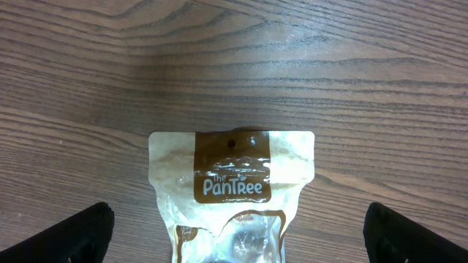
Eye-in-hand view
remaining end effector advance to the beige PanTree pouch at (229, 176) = 4.1 inches
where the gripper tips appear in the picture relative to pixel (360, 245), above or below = above
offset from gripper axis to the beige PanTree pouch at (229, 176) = 0.2 inches left and 2.3 inches down
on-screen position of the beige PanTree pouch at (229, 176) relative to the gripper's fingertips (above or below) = above
